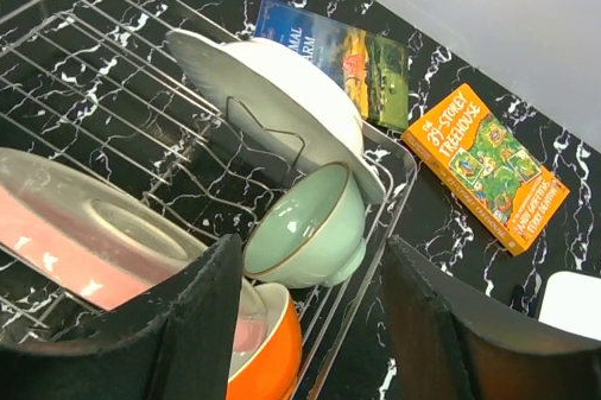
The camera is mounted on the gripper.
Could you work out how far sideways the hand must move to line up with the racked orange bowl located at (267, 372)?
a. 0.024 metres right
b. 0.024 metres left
b
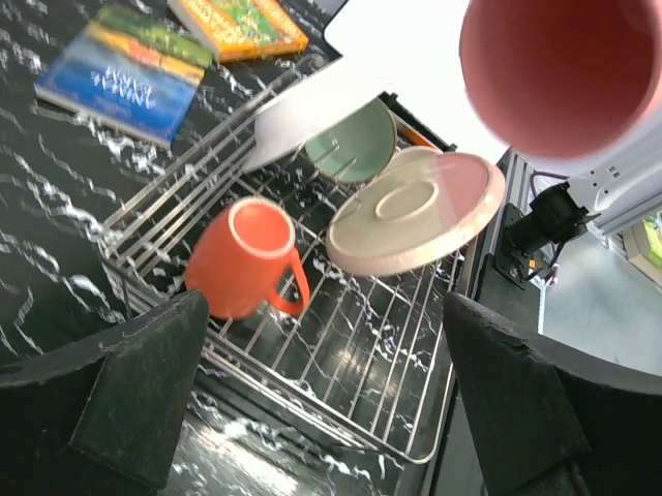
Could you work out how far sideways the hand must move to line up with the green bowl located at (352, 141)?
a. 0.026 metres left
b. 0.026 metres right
b
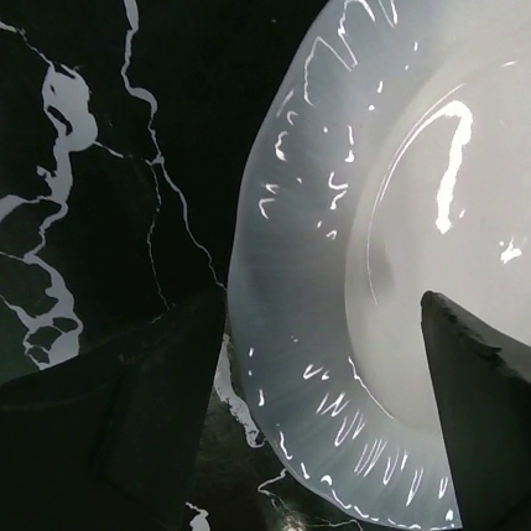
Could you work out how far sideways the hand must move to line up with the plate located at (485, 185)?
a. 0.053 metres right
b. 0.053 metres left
a
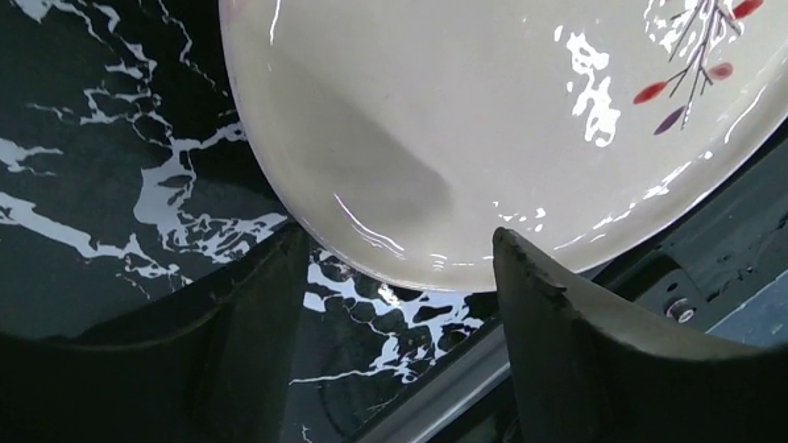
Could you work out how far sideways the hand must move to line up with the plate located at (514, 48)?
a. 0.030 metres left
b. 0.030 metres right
b
